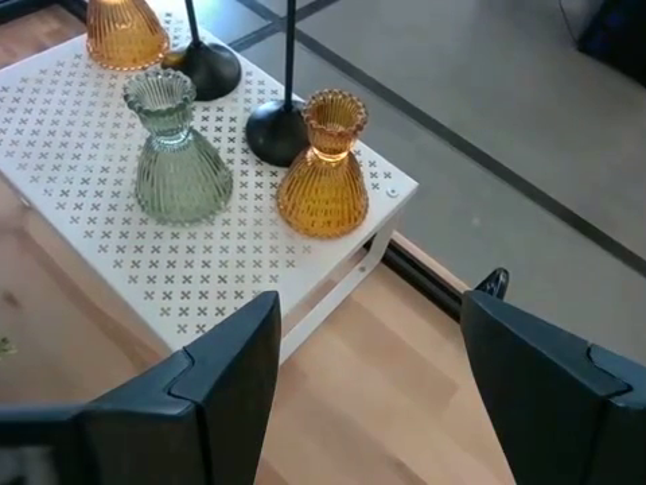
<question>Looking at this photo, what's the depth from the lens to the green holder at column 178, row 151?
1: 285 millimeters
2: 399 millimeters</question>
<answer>1: 285 millimeters</answer>
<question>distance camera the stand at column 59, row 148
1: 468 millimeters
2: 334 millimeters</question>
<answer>2: 334 millimeters</answer>
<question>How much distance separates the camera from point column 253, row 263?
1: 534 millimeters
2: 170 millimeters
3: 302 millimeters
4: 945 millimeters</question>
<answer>3: 302 millimeters</answer>
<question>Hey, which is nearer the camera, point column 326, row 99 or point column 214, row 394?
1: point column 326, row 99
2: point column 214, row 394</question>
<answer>2: point column 214, row 394</answer>
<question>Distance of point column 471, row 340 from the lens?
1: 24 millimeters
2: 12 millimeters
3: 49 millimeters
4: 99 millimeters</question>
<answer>4: 99 millimeters</answer>
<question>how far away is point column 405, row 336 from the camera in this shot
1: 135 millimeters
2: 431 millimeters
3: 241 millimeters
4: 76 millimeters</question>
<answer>2: 431 millimeters</answer>
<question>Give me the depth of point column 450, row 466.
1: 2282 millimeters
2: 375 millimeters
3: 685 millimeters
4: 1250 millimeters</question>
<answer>2: 375 millimeters</answer>
